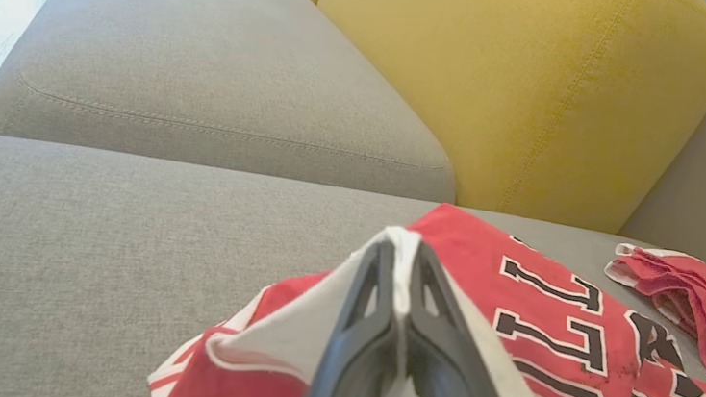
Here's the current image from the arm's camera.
- lens-to-spot at x=428, y=324 distance: 78 millimetres.
- depth reading for the spot at x=64, y=166: 318 millimetres.
- range the spot at x=428, y=324 to the spot at x=285, y=270: 204 millimetres.
